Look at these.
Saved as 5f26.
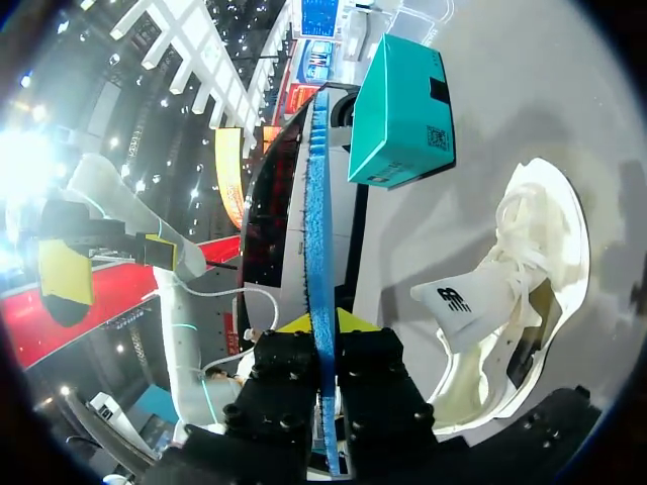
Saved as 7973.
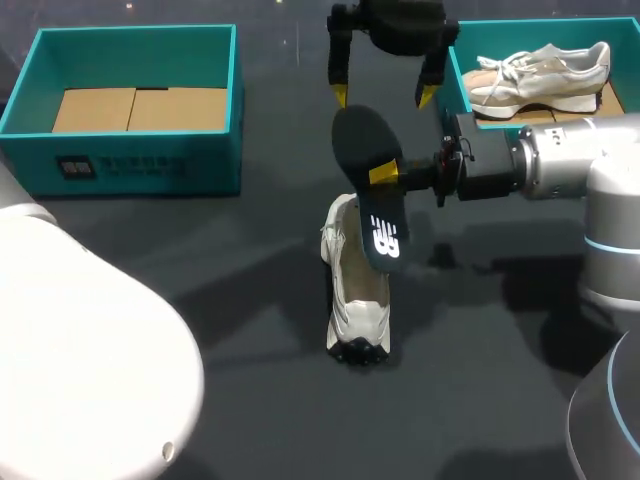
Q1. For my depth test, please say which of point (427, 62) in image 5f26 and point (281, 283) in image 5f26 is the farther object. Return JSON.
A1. {"value": "point (281, 283) in image 5f26"}

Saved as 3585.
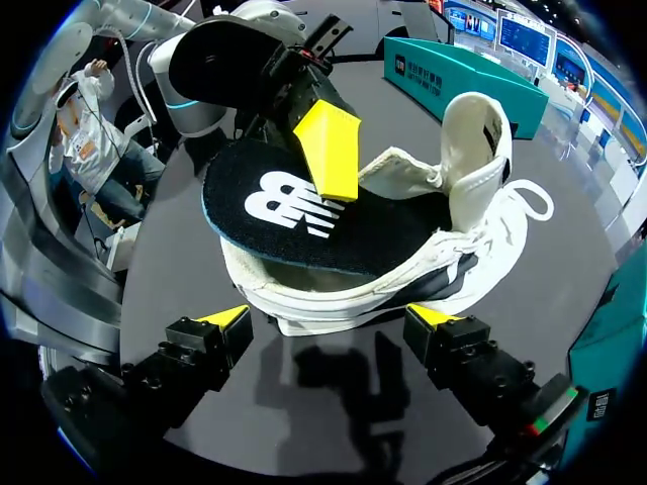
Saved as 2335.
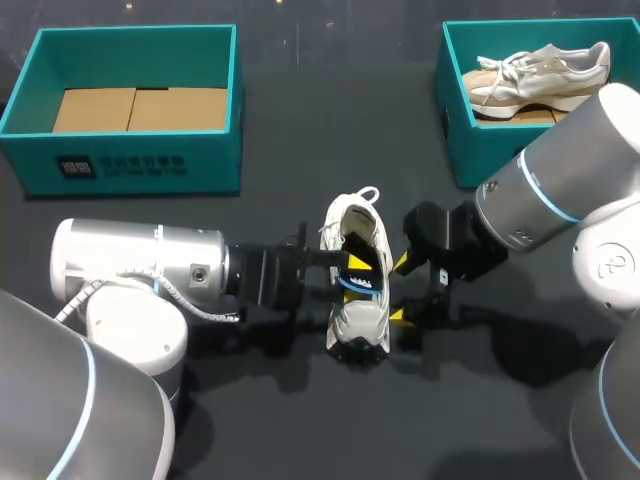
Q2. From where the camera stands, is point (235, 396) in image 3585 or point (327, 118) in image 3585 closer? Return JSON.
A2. {"value": "point (327, 118) in image 3585"}

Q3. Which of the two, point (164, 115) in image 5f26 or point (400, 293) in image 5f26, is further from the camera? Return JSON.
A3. {"value": "point (164, 115) in image 5f26"}

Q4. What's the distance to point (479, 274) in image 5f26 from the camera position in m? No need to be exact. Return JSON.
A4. {"value_m": 0.12}

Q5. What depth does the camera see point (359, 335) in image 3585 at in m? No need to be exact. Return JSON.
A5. {"value_m": 0.18}

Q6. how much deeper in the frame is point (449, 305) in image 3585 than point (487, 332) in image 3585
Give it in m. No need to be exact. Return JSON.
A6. {"value_m": 0.10}

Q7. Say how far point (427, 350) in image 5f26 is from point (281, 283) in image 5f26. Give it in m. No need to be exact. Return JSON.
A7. {"value_m": 2.44}

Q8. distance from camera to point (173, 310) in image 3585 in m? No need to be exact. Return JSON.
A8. {"value_m": 0.20}

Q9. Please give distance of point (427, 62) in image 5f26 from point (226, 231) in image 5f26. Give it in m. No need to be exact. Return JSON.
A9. {"value_m": 6.88}

